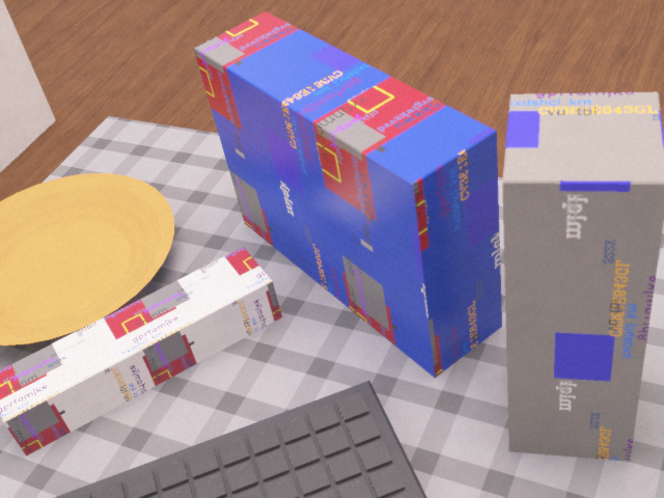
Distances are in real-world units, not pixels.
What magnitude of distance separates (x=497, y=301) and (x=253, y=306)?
6.44 inches

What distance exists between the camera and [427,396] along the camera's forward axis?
0.553 m

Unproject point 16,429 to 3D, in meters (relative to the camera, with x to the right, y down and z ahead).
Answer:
(-0.197, 0.112, 0.549)

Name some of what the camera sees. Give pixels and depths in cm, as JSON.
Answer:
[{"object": "plate", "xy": [77, 252], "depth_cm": 70.3}, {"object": "box", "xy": [135, 350], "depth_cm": 56.8}]

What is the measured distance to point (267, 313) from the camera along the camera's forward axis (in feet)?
2.004

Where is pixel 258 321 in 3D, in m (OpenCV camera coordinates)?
(-0.051, 0.050, 0.610)

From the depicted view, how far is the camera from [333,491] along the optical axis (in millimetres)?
498

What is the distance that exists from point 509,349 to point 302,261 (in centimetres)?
22.6

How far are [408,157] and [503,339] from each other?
168mm

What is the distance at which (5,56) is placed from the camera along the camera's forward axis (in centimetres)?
208.8

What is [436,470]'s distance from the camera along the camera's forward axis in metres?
0.514

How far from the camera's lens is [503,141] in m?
1.938

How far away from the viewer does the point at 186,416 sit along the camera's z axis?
22.46 inches

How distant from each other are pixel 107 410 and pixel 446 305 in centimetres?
23.5

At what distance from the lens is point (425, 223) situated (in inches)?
18.78

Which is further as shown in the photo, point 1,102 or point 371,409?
point 1,102

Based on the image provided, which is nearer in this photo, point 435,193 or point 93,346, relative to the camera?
point 435,193

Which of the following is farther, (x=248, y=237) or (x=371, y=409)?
(x=248, y=237)
